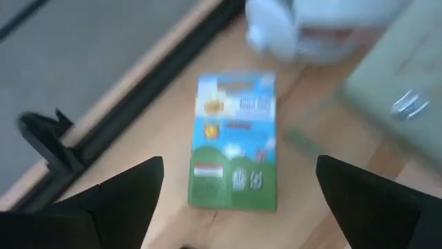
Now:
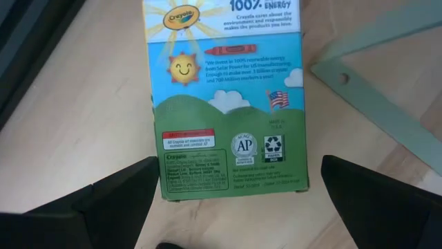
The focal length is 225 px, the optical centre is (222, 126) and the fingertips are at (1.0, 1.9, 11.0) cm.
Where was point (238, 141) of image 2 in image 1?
[236, 175]
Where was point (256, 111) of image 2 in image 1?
[247, 159]
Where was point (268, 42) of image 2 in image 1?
[257, 124]
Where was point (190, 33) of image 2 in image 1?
[217, 115]
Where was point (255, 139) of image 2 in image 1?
[245, 175]
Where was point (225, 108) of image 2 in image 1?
[231, 155]
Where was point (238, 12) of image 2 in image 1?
[243, 108]
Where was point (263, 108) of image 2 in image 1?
[251, 158]
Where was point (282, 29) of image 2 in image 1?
[265, 119]
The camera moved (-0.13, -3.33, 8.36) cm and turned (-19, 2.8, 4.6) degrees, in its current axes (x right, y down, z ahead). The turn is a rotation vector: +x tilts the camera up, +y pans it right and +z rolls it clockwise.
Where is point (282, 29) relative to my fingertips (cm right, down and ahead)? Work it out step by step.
Match in image 1: (265, 119)
Lens distortion: small
Corrected for the turn = (265, 119) rotated by (19, -2.8, -4.6) degrees = (252, 38)
Shift in x = 252 - 282 = -30 px
Pixels from centre = 252 - 222 = 30 px
Depth = (focal length × move right - pixels from centre × move ahead) / shift = (225 × (-0.13) - 30 × 8.36) / (-30) = (-29.25 - 250.8) / (-30) = -280.05 / (-30) = 9.3 cm
Right of the camera = (x - centre x) × depth / focal length = (282 - 222) × 9.3 / 225 = 2.5 cm
Down from the camera = (y - centre y) × depth / focal length = (29 - 126) × 9.3 / 225 = -4.0 cm
From the fingertips = (right, down, depth) - fingertips = (2.5, -4.0, 9.3) - (1.0, 1.9, 11.0) = (1.5, -5.9, -1.7) cm
Would closing now pinch that exact spot? no
